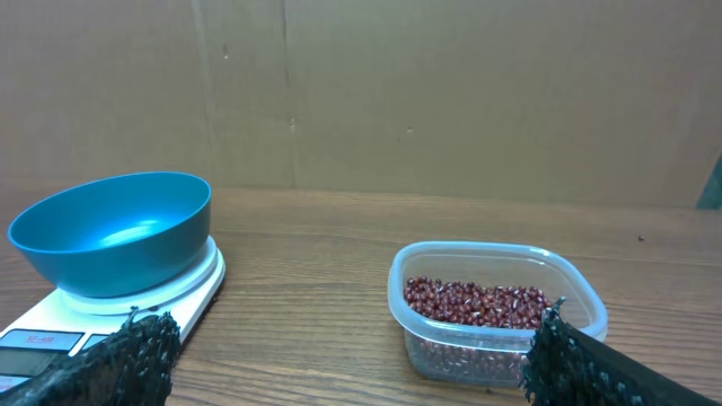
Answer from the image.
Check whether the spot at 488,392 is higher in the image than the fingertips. no
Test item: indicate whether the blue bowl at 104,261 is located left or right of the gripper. left
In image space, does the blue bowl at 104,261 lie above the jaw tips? yes
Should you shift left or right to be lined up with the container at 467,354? right
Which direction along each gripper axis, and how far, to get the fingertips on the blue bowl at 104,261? left 0.203 m, down 0.092 m, forward 0.170 m
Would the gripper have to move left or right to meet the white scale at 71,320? left
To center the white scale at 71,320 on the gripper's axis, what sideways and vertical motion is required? left 0.254 m, down 0.158 m
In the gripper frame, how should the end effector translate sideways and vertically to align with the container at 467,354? right 0.077 m, down 0.137 m
